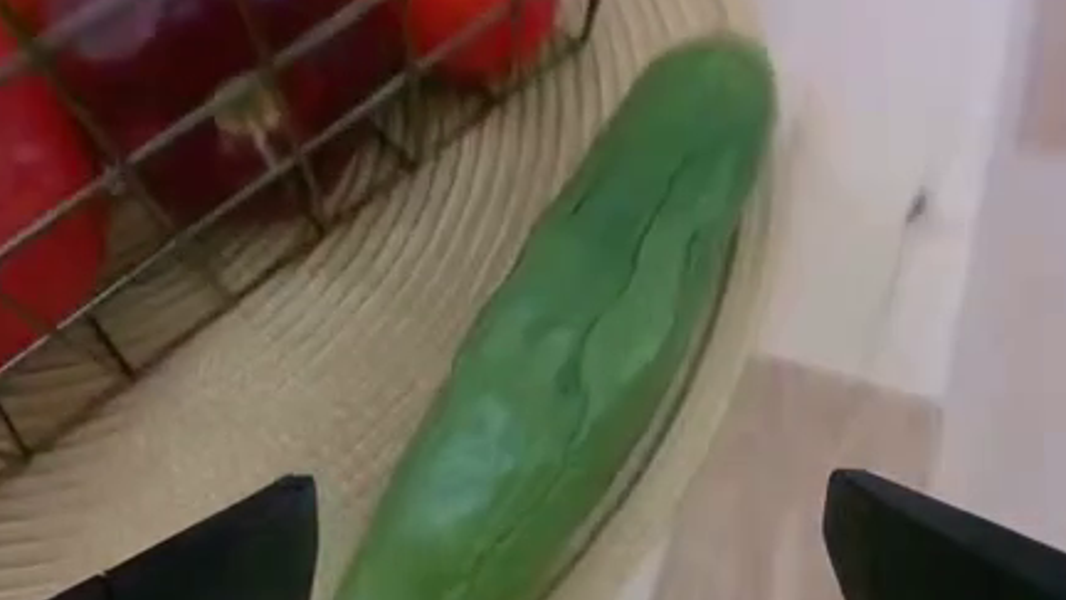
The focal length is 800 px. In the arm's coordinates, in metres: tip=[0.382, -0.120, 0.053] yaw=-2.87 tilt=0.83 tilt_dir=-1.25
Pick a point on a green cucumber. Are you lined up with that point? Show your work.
Green cucumber: at (551, 388)
Spot straight below the gripper: (566, 594)
Error right in the picture ≈ -0.002 m
Error up in the picture ≈ 0.029 m
Picture right, in the arm's axes = (cos(yaw), sin(yaw)) = (cos(-2.87), sin(-2.87)) = (-0.963, -0.268)
Picture up, in the arm's axes = (-sin(yaw), cos(yaw)) = (0.268, -0.963)
Move = error right · picture right + error up · picture up = -0.002 · (-0.963, -0.268) + 0.029 · (0.268, -0.963) = (0.010, -0.027) m
Goal = tip + move = (0.382, -0.120) + (0.010, -0.027) = (0.392, -0.147) m
Length of the move = √(0.010² + (-0.027)²) = 0.029 m
Lined up (within 0.02 m)? 0.029 ≥ 0.02, so no
